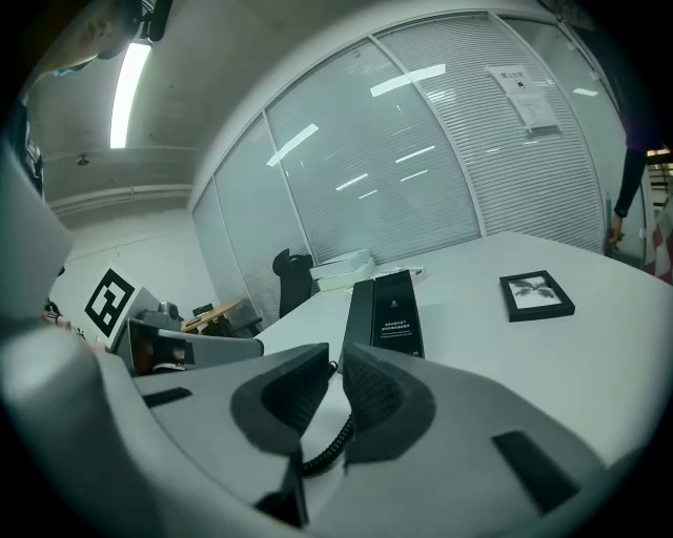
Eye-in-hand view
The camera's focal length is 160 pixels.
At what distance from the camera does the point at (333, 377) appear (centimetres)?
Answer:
22.9
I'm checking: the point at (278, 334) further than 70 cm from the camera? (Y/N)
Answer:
N
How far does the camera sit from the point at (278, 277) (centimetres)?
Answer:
143.5
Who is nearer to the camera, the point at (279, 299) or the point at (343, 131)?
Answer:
point at (343, 131)
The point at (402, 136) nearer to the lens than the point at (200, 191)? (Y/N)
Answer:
Y
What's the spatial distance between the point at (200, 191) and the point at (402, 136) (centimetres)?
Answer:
265.2
